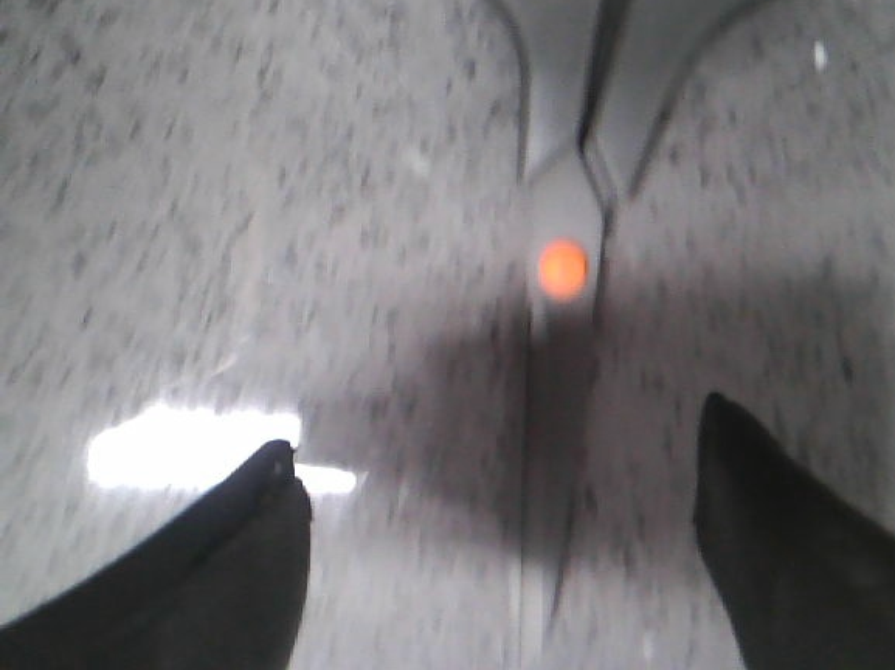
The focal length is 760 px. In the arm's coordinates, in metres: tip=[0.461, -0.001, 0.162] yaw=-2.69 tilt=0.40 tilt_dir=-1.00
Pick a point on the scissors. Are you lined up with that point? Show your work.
Scissors: at (611, 22)
Spot straight below the gripper: (520, 438)
Offset right in the image ≈ 0.021 m
Offset up in the image ≈ 0.085 m
Image right, in the arm's axes = (cos(yaw), sin(yaw)) = (cos(-2.69), sin(-2.69)) = (-0.900, -0.436)
Image up, in the arm's axes = (-sin(yaw), cos(yaw)) = (0.436, -0.900)
Move = offset right · image right + offset up · image up = 0.021 · (-0.900, -0.436) + 0.085 · (0.436, -0.900) = (0.018, -0.086) m
Target = tip + move = (0.461, -0.001) + (0.018, -0.086) = (0.479, -0.087) m
Length of the move = √(0.018² + (-0.086)²) = 0.088 m
Lined up (within 0.02 m)? 0.088 ≥ 0.02, so no
